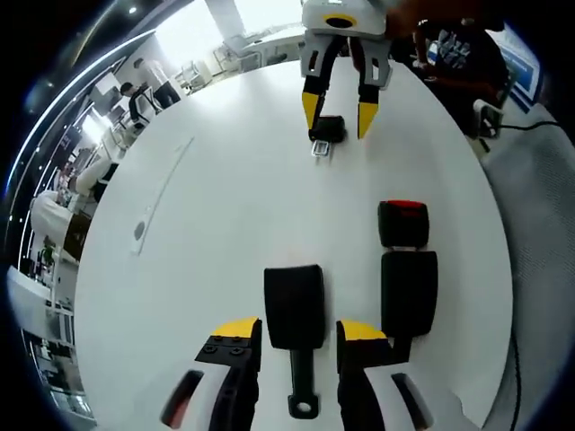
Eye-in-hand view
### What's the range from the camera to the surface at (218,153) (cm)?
Approximately 28.5 cm.

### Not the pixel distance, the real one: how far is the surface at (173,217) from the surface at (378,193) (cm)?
Estimated: 28.6 cm.

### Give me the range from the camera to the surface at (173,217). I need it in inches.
9.8 in, roughly.

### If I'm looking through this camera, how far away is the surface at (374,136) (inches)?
It's roughly 9.0 in from the lens.

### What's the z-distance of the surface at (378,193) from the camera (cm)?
It's about 19.2 cm away.

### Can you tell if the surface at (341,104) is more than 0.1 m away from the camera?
yes

